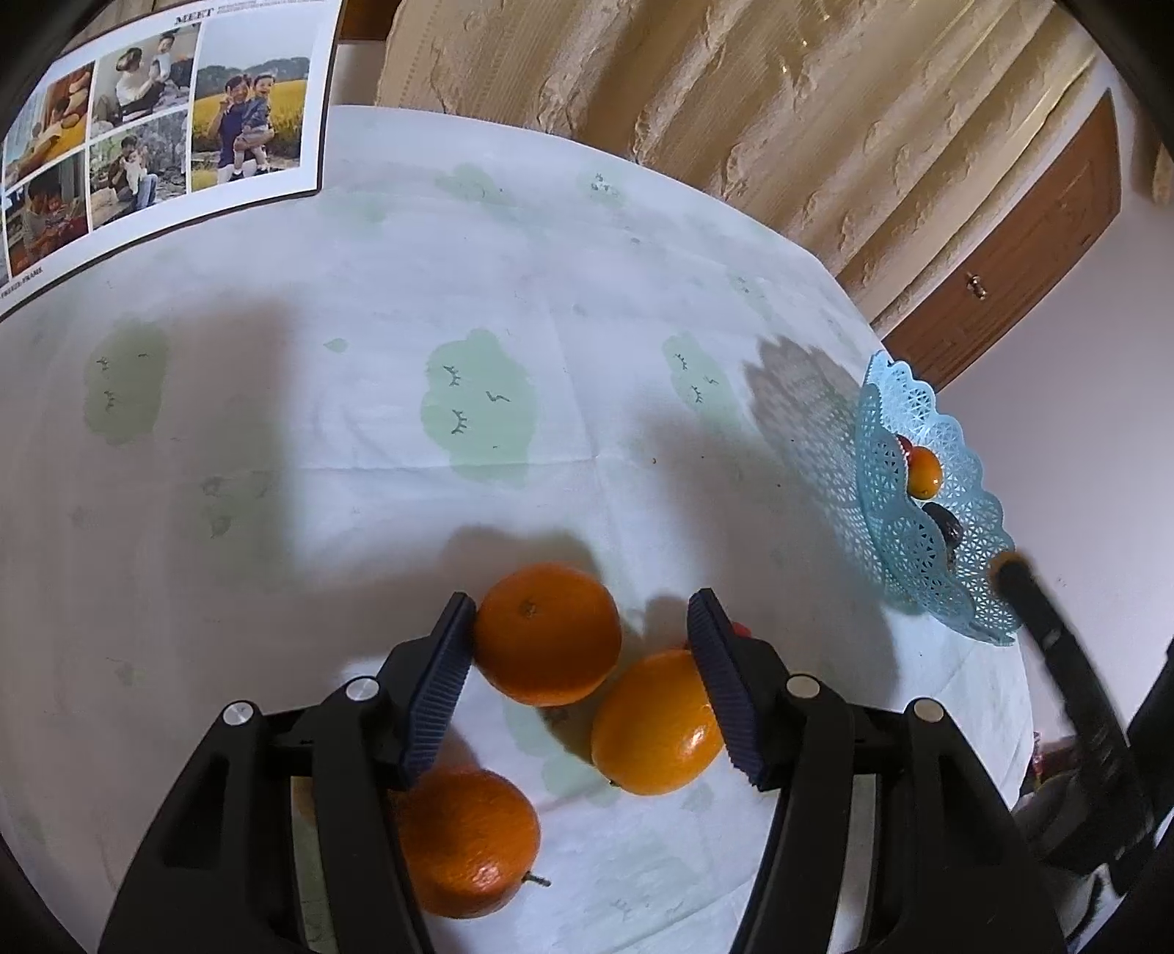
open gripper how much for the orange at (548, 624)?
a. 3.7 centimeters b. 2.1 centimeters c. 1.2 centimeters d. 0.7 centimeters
a.
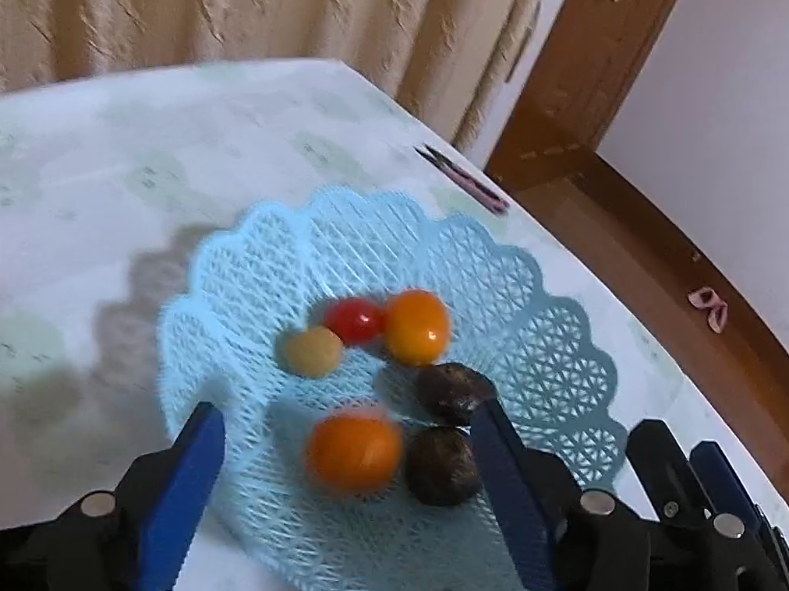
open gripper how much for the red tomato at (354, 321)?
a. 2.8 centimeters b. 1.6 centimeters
a.
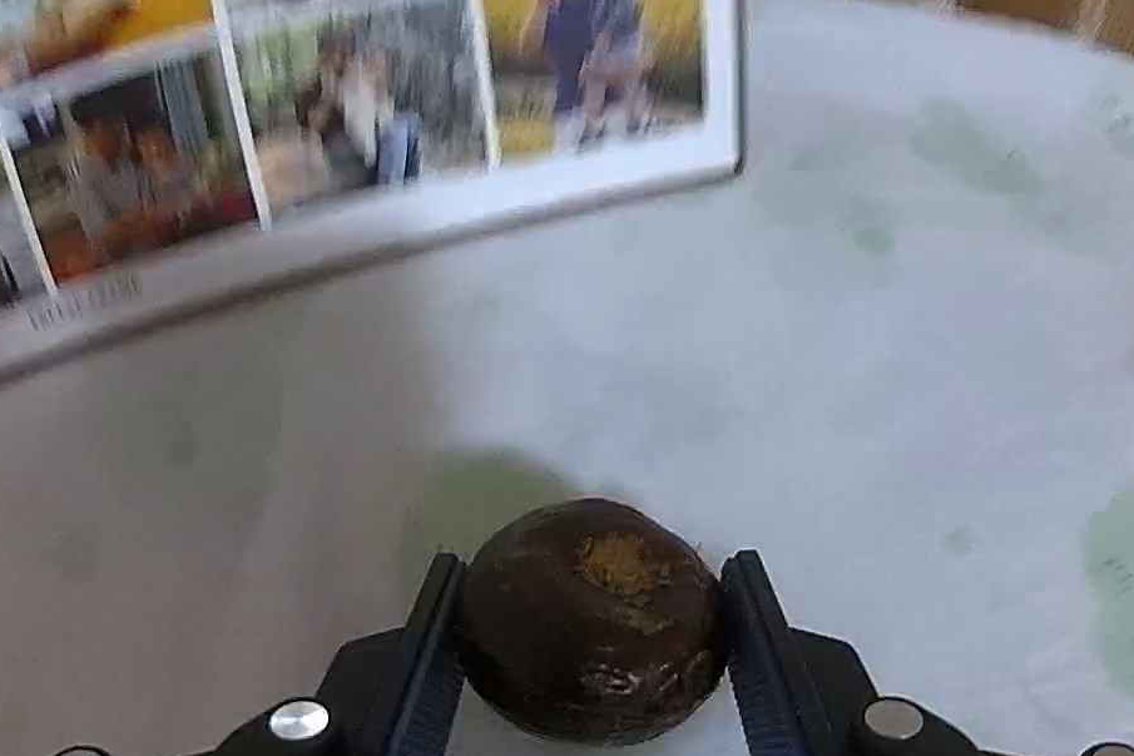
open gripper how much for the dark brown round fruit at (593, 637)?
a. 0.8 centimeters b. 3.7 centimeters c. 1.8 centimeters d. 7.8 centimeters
b.
